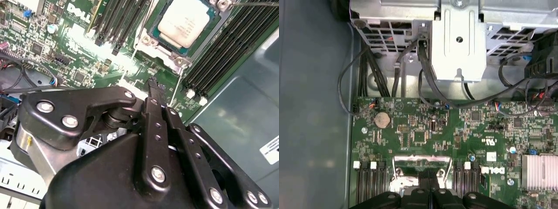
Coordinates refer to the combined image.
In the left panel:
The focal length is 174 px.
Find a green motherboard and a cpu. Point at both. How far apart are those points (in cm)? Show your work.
Green motherboard: at (82, 56), depth: about 21.1 cm
Cpu: at (186, 21), depth: about 17.8 cm
Offset in the image plane: about 12.1 cm
Depth offset = 21.1 - 17.8 = 3.3 cm
Total distance = sqrt(offset in the image plane^2 + depth offset^2) = sqrt(12.1^2 + 3.3^2) = 12.5 cm
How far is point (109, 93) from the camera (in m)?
0.10
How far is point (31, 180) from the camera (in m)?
0.21
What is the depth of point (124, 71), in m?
0.22
